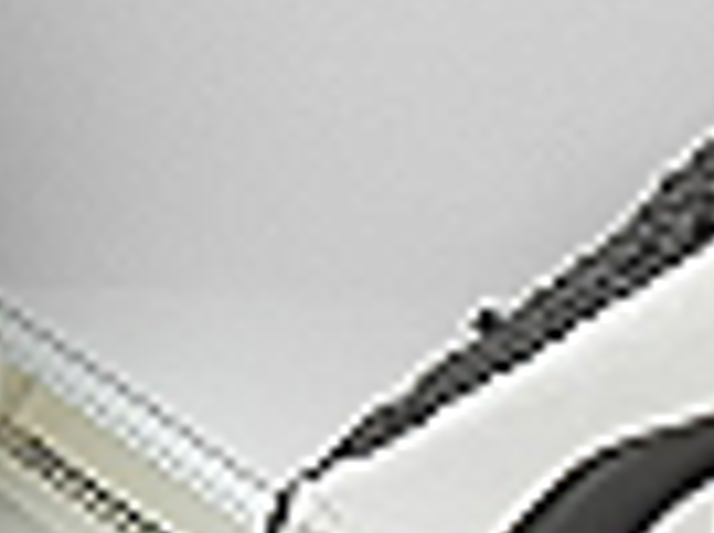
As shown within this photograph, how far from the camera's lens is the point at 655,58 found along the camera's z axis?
67.0 cm

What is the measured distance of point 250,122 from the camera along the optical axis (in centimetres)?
92.5

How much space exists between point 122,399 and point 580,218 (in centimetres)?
103.9

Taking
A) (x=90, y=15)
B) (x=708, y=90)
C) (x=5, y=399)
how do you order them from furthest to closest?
(x=5, y=399)
(x=90, y=15)
(x=708, y=90)

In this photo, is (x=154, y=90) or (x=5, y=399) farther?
(x=5, y=399)

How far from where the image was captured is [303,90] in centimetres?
86.0

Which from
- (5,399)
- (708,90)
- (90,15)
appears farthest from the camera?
(5,399)

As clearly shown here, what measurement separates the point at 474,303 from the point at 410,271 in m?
0.073

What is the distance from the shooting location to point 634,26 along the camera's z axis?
0.661m

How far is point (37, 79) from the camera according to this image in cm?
104.7

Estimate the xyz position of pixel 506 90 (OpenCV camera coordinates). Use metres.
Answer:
(0.116, -0.138, 0.752)

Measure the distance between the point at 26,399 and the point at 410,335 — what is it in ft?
6.381

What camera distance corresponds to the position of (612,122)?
2.374ft

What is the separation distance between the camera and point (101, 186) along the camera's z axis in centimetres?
115.2

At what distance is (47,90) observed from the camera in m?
1.056

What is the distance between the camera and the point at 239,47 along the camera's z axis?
0.861 meters

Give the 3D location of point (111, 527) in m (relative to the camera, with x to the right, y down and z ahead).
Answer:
(-0.710, 0.756, 2.609)

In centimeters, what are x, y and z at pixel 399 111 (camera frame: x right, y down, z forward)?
(3.5, -13.3, 82.2)

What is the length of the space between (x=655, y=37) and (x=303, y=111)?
335 millimetres

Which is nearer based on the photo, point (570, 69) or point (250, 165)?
point (570, 69)

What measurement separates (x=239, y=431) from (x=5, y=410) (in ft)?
4.576

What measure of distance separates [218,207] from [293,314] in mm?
175
